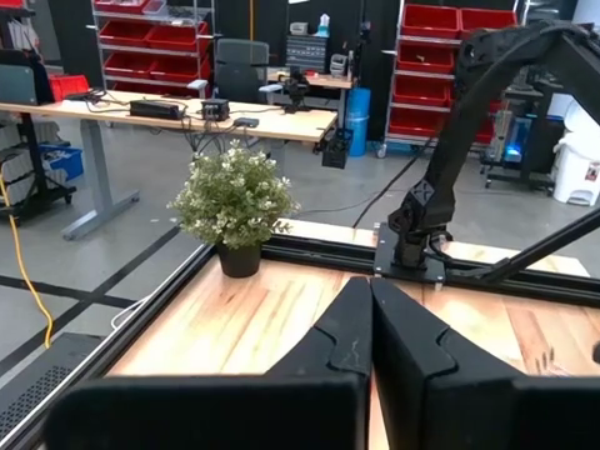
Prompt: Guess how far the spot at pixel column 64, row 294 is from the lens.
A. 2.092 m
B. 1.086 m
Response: A

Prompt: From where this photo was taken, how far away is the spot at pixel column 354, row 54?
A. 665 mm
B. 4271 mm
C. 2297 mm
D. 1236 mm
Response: B

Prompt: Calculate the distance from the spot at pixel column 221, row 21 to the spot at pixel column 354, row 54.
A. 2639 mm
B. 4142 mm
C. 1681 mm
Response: C

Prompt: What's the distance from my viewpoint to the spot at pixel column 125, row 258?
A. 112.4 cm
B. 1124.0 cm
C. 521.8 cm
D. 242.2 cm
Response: D

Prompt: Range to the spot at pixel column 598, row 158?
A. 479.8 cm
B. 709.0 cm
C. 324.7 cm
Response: C

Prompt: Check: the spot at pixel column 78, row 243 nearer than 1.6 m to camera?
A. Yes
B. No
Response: B

